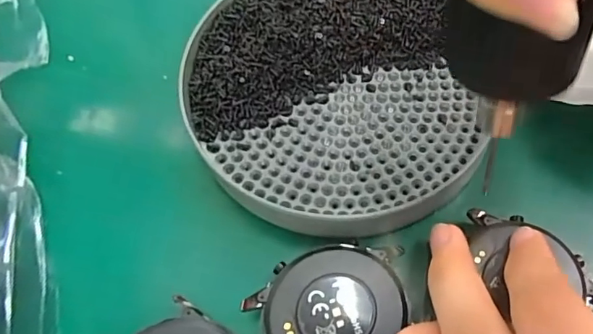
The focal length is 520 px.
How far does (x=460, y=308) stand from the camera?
13.2 cm

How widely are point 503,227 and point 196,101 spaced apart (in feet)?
0.387

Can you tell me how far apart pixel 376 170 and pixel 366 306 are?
5.0cm

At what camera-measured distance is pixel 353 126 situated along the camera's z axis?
0.633 ft

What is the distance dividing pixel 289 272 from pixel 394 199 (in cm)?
4.3

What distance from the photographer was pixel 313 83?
20.1 cm

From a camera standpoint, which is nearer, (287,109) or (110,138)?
(287,109)

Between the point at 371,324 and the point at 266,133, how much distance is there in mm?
79

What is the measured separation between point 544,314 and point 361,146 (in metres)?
0.092

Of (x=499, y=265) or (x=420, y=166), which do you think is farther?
(x=420, y=166)

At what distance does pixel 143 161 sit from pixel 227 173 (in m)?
0.123

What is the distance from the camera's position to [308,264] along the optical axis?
6.60 inches

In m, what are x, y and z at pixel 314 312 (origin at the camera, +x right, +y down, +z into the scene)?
(0.006, 0.045, 0.159)

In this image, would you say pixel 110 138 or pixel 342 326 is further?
pixel 110 138

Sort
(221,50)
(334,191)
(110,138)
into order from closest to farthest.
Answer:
(334,191), (221,50), (110,138)

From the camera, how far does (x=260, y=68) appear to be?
202 millimetres

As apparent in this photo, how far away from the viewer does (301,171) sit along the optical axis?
18.7 cm

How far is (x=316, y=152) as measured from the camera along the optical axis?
190mm

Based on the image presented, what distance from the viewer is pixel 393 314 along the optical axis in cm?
15.7

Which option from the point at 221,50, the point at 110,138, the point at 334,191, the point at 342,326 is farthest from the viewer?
the point at 110,138

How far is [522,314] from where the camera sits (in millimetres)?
119

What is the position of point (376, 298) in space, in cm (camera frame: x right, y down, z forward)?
(2.5, 4.1, 16.0)

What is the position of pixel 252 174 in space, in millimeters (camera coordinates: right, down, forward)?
(-14, 3, 189)
